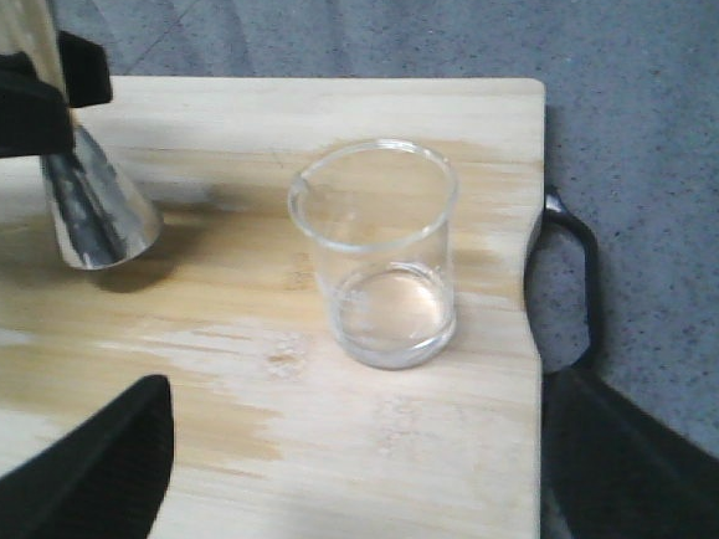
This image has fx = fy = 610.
shallower of the spot at (489, 506) and the spot at (506, 222)	The spot at (489, 506)
more remote of the spot at (9, 106) and the spot at (3, 287)	The spot at (3, 287)
shallower of the spot at (78, 21) and the spot at (537, 378)	The spot at (537, 378)
